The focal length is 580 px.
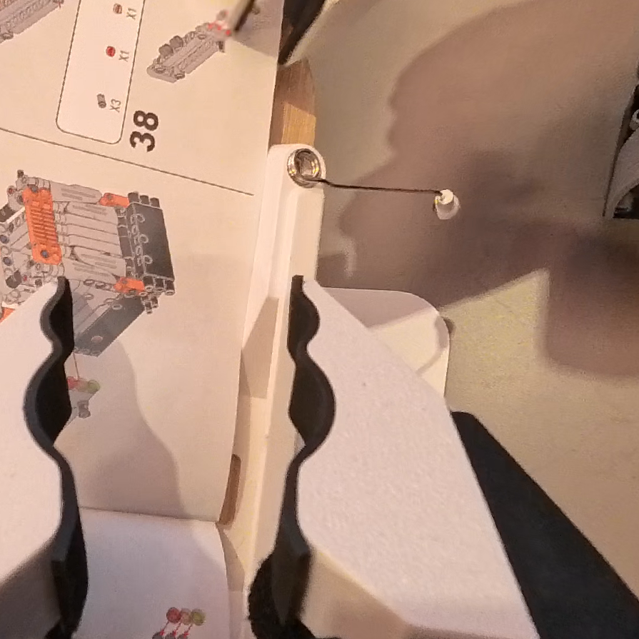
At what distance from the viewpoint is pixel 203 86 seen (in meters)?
0.17

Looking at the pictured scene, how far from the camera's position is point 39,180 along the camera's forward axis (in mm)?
142

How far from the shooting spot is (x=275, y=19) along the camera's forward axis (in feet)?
0.62

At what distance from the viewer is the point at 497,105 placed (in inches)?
14.11

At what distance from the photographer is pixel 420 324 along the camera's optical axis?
334 mm

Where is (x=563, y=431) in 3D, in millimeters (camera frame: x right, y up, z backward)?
(109, -55, -310)

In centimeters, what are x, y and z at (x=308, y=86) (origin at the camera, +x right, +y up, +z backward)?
(-0.7, 8.0, -20.6)

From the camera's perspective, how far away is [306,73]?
0.21 m

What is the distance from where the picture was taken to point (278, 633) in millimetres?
145

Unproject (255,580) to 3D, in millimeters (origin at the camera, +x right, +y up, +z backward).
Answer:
(-18, -67, -145)

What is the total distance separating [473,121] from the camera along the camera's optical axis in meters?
0.36

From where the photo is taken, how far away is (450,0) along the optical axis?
38.1 cm
